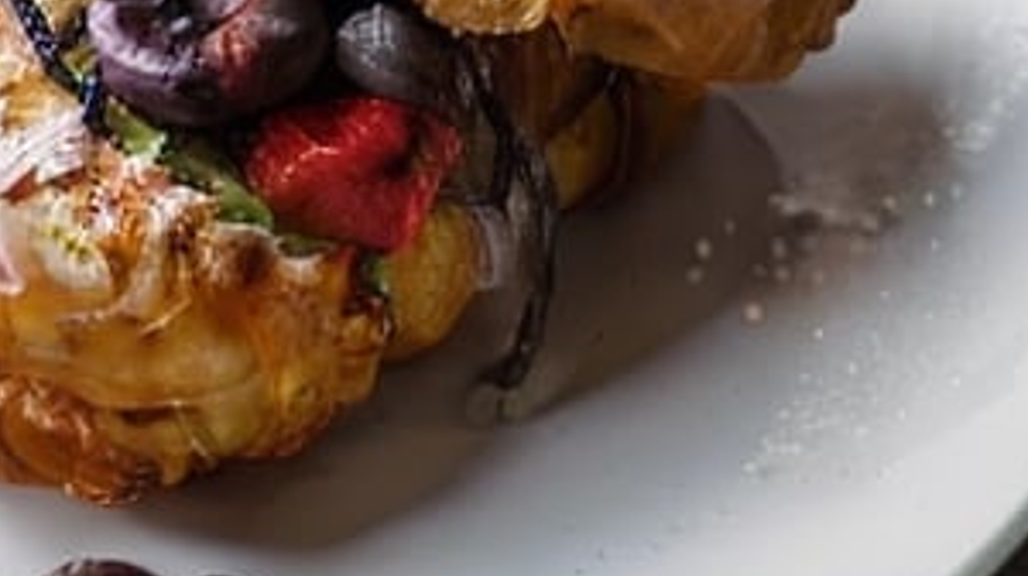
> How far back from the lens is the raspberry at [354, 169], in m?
Roughly 0.565 metres.
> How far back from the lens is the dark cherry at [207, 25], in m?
Roughly 0.568 metres.
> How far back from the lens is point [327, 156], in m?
Roughly 0.566 metres.
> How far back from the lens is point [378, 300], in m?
Roughly 0.569 metres.
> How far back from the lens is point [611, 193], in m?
Roughly 0.618 metres.
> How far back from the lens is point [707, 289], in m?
Roughly 0.600 metres.
